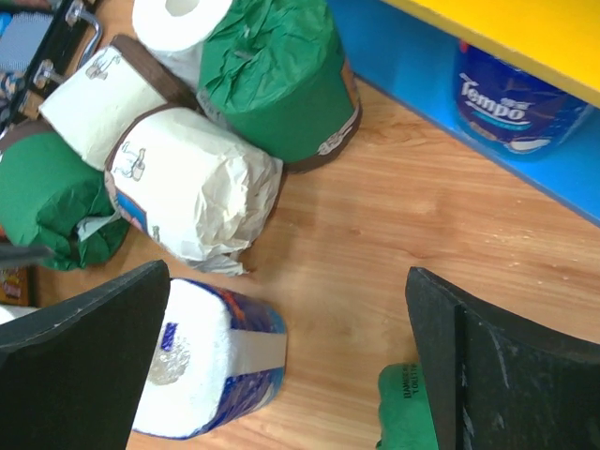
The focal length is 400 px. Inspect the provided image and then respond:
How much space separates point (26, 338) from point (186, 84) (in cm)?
36.1

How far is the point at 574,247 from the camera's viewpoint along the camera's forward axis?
1.057ft

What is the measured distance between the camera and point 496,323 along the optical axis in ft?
0.29

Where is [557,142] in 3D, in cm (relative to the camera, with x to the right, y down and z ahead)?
(20.3, -6.6, 31.4)

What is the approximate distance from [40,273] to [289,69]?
0.38 metres

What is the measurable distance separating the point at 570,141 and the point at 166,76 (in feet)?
1.19

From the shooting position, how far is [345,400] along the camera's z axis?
0.34m

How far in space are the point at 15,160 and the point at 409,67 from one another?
39.1 cm

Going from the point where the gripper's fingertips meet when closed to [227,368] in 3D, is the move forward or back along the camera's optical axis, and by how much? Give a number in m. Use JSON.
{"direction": "forward", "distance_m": 0.107}

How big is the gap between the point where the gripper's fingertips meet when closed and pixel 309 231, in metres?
0.24

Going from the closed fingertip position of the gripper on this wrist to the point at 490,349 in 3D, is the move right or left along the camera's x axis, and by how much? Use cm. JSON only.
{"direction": "right", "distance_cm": 4.4}

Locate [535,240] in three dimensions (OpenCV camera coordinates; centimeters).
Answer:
(19.6, 1.3, 33.1)

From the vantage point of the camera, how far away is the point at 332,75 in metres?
0.32

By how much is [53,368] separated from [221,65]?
28.2 cm

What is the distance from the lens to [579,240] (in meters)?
0.32

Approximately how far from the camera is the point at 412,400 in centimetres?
24.1

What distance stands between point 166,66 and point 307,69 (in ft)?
0.52

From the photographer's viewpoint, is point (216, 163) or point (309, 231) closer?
point (216, 163)

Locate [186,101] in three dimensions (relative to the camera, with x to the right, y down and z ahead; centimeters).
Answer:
(-11.4, -12.3, 40.0)

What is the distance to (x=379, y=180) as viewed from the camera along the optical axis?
38.4 cm

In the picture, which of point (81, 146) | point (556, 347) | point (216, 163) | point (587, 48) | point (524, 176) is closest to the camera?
point (556, 347)

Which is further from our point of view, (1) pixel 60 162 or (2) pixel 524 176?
(1) pixel 60 162

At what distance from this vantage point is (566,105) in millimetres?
262

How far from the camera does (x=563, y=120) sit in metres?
0.28

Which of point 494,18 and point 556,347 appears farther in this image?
point 494,18

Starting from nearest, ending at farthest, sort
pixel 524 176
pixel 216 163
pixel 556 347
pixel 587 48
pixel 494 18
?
pixel 556 347
pixel 587 48
pixel 494 18
pixel 216 163
pixel 524 176

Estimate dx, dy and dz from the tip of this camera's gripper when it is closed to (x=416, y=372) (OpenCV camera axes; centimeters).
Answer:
(8.2, 7.9, 11.3)
